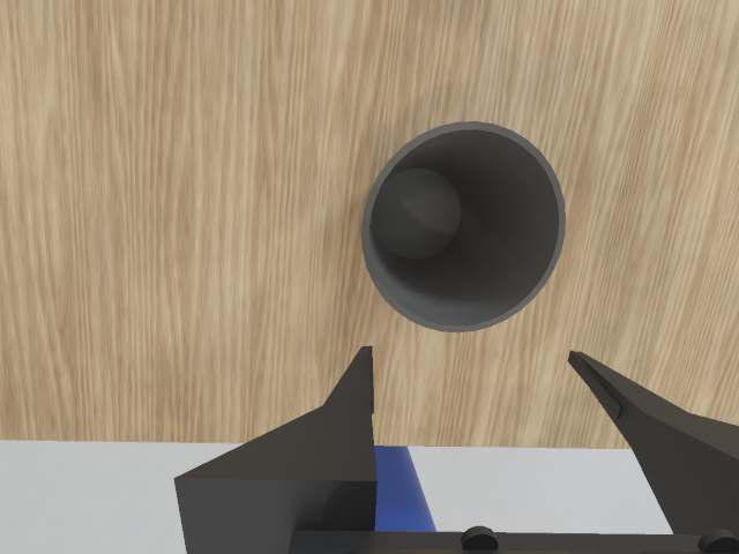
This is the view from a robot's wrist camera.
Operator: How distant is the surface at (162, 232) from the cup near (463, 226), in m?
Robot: ~0.174 m
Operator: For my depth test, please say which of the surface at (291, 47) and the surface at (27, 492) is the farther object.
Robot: the surface at (27, 492)
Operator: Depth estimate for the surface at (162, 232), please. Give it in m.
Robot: ~0.239 m
